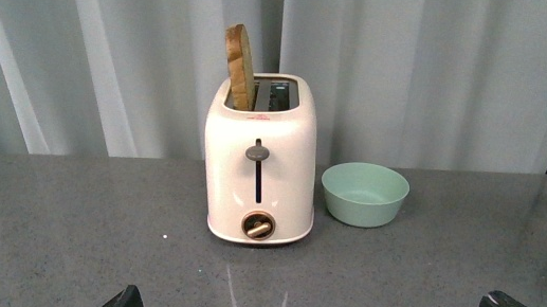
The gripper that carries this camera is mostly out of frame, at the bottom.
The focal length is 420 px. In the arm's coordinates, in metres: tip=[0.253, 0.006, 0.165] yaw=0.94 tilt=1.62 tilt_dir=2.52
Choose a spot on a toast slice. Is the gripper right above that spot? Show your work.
Toast slice: pixel (239, 67)
Where the gripper would land: below the picture
Gap right in the picture ≈ -0.043 m
Gap up in the picture ≈ 0.429 m
Picture right, in the arm's axes = (cos(yaw), sin(yaw)) = (cos(0.94), sin(0.94)) = (0.590, 0.808)
Picture up, in the arm's axes = (-sin(yaw), cos(yaw)) = (-0.808, 0.590)
Move = gap right * picture right + gap up * picture up = -0.043 * (0.590, 0.808) + 0.429 * (-0.808, 0.590) = (-0.372, 0.218) m
Goal = tip + move = (0.253, 0.006) + (-0.372, 0.218) = (-0.119, 0.224) m
Distance to move = sqrt((-0.372)^2 + 0.218^2) = 0.431 m
Lined up (within 0.02 m)? 0.431 >= 0.02, so no
